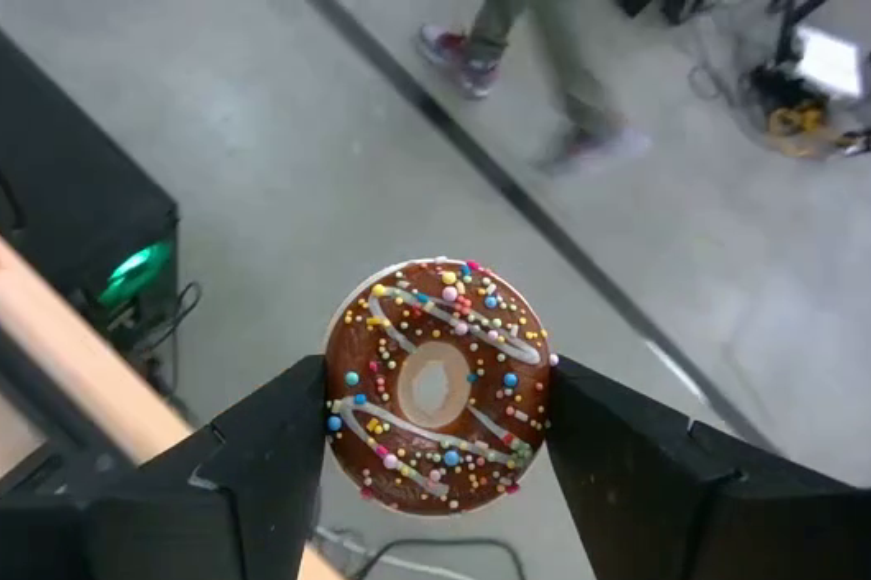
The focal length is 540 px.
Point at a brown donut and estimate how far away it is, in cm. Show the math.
Pixel: (434, 454)
Endpoints: (440, 258), (440, 515)
Span in pixels = 515 - 258 = 257 px
True span: about 4.7 cm
Distance from the camera = focal length * true span / span in pixels = 540 * 4.7 / 257 = 9.9 cm
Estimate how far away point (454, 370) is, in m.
0.10
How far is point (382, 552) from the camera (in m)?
1.11
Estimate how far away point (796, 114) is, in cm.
207.6
